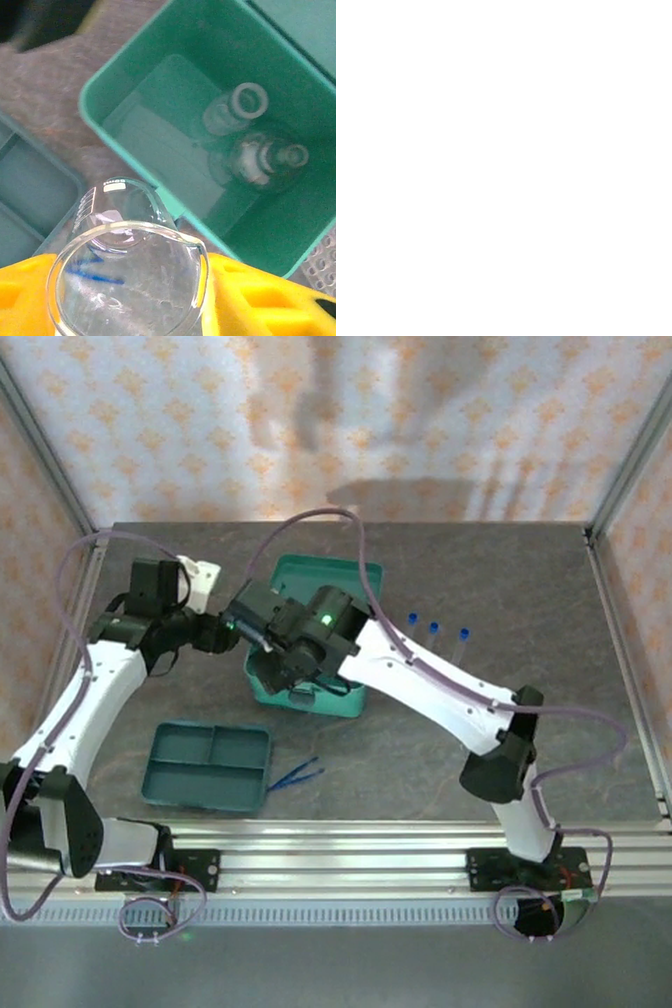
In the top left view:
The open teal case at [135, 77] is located 9.6 inches from the end effector's fingertips.
